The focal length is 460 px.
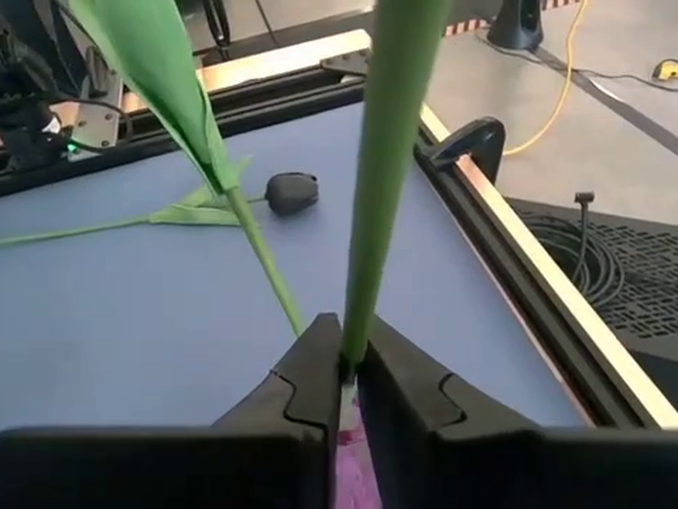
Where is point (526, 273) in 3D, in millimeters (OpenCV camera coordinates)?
(127, 13, 321)

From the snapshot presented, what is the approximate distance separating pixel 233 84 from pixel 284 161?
0.547 ft

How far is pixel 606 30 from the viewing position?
2242 mm

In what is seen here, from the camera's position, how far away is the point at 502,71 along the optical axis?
210.0cm

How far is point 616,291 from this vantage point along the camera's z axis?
623 mm

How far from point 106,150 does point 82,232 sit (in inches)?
4.06

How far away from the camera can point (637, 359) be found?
1.852 ft

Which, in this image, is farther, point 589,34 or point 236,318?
point 589,34

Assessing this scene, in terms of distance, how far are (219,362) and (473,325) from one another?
17.4 centimetres

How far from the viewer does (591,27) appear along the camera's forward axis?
226.8 cm

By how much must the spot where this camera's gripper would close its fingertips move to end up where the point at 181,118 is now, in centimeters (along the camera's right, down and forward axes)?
(-4.5, -5.5, 0.9)

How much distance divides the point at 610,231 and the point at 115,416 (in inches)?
27.30

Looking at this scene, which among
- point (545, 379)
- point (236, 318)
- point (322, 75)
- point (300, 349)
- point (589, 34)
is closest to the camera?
point (300, 349)

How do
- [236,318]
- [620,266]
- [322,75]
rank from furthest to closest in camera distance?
[620,266]
[322,75]
[236,318]

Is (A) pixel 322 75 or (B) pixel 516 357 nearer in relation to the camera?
(B) pixel 516 357

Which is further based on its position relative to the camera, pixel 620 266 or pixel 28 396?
pixel 620 266

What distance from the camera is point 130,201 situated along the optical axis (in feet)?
1.404

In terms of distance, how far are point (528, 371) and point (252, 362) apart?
17.6cm

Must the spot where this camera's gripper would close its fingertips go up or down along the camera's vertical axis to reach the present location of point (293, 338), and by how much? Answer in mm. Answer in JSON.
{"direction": "down", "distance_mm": 39}

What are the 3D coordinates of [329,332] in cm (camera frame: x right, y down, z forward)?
(-0.2, 1.6, 9.1)

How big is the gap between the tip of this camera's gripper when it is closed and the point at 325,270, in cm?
24.4

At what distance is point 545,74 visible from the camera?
2045 millimetres

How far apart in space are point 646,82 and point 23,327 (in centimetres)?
230.6

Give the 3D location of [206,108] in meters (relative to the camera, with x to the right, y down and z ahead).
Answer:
(-0.036, -0.040, 0.123)

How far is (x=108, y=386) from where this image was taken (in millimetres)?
302

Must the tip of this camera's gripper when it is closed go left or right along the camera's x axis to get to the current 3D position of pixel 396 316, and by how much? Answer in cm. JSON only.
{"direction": "right", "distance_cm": 3.6}

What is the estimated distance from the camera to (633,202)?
1.501 m
